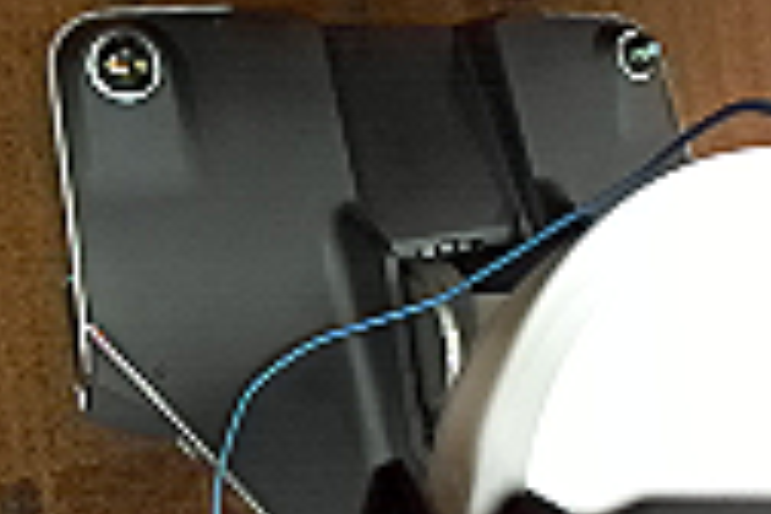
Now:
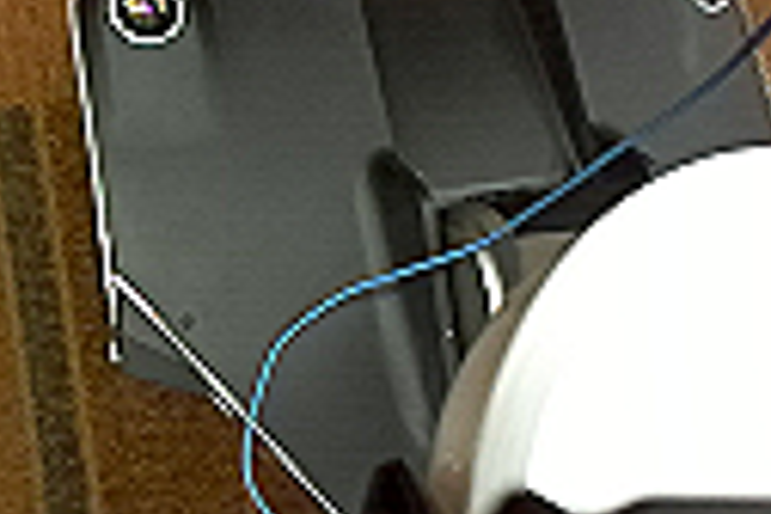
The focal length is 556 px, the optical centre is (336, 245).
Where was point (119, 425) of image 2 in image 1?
out of view
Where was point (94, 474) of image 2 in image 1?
out of view
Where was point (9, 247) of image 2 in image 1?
out of view
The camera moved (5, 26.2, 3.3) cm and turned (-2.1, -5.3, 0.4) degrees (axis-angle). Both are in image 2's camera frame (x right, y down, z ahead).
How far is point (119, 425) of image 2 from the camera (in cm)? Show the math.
In image 1: out of view, so can't triangulate
Depth ~ 66.3 cm
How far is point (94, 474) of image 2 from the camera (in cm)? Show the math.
In image 1: out of view, so can't triangulate
Depth ~ 65.4 cm
